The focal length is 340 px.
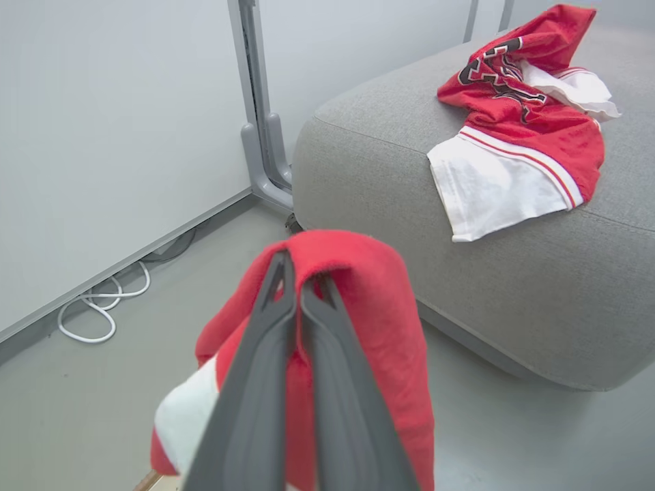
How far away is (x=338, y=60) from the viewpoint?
0.888 m

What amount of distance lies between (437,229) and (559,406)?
351mm

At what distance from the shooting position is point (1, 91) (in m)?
0.410

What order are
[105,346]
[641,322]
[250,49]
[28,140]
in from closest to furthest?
[641,322] → [28,140] → [105,346] → [250,49]

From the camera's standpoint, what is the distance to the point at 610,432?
1.613 ft

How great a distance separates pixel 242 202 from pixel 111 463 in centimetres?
65.6

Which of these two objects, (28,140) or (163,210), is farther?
(163,210)

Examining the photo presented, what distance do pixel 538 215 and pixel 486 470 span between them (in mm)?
360

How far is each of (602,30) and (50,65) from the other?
1176 millimetres

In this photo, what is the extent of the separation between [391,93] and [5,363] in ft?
2.840

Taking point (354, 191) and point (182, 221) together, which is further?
point (182, 221)

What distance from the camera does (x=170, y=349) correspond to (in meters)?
0.609

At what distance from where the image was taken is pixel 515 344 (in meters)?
0.429

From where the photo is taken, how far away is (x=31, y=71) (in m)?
0.427

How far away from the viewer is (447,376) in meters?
0.561

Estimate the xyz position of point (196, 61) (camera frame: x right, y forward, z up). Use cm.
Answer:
(-24.9, 60.4, 35.3)

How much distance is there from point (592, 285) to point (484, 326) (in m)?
0.146

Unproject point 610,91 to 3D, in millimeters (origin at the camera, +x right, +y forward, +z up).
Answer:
(405, 474, 221)

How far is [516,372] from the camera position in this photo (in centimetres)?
48.2

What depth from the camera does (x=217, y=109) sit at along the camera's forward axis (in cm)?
68.7

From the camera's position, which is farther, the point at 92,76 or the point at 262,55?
the point at 262,55

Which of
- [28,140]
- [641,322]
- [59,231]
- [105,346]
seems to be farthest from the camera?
[105,346]

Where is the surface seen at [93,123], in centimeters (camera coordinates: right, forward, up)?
(-39.0, 51.9, 20.4)
